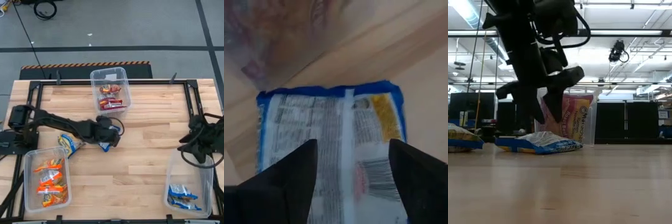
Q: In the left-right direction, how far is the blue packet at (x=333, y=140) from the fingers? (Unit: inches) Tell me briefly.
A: About 0.5 inches to the left, I think.
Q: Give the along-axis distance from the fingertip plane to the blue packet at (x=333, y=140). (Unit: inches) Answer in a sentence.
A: The blue packet at (x=333, y=140) is 1.1 inches ahead.
